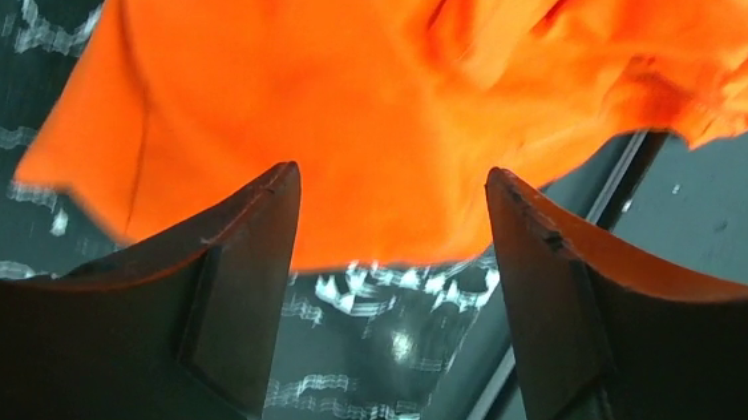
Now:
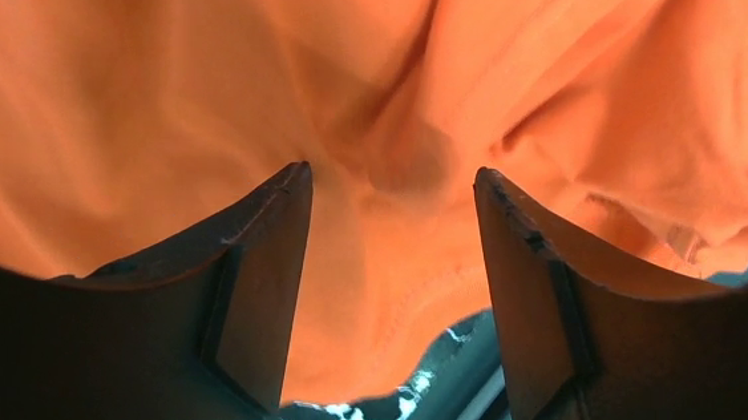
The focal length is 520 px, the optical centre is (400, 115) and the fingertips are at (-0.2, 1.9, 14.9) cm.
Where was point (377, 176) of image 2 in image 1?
[445, 63]
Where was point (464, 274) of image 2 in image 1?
[526, 150]
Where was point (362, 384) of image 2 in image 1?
[454, 241]
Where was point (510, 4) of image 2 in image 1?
out of view
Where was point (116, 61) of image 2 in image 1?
out of view
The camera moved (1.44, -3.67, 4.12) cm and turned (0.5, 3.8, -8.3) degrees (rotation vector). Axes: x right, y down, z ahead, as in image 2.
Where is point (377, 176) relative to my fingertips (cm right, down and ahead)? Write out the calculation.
Match in image 1: (445, 63)
Lens distortion: small
Without the rotation = (445, 63) rotated by (-0.5, -3.8, 8.3) degrees = (417, 72)
Disparity in y = 72 - 176 = -104 px
Pixels from centre = 72 - 115 = -43 px
Depth = (focal length * move down - pixels from centre * move ahead) / disparity = (520 * (-3.67) - (-43) * 4.12) / (-104) = (-1908.4 - (-177.16)) / (-104) = -1731.24 / (-104) = 16.6 cm
Right of the camera = (x - centre x) * depth / focal length = (377 - 400) * 16.6 / 520 = -0.7 cm
Down from the camera = (y - centre y) * depth / focal length = (176 - 115) * 16.6 / 520 = 1.9 cm
Offset = (right, down, depth) - fingertips = (-0.7, 1.9, 16.6) - (-0.2, 1.9, 14.9) = (-0.5, 0.0, 1.7) cm
Between the fingers? maybe
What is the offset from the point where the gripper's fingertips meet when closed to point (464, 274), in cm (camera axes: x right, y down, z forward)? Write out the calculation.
Match in image 1: (526, 150)
Lens distortion: small
Without the rotation = (526, 150) rotated by (-0.5, -3.8, 8.3) degrees = (484, 169)
Disparity in y = 169 - 274 = -105 px
Pixels from centre = 169 - 115 = 54 px
Depth = (focal length * move down - pixels from centre * move ahead) / disparity = (520 * (-3.67) - 54 * 4.12) / (-105) = (-1908.4 - 222.48) / (-105) = -2130.88 / (-105) = 20.3 cm
Right of the camera = (x - centre x) * depth / focal length = (464 - 400) * 20.3 / 520 = 2.5 cm
Down from the camera = (y - centre y) * depth / focal length = (274 - 115) * 20.3 / 520 = 6.2 cm
Offset = (right, down, depth) - fingertips = (2.5, 6.2, 20.3) - (-0.2, 1.9, 14.9) = (2.7, 4.3, 5.4) cm
Between the fingers? no
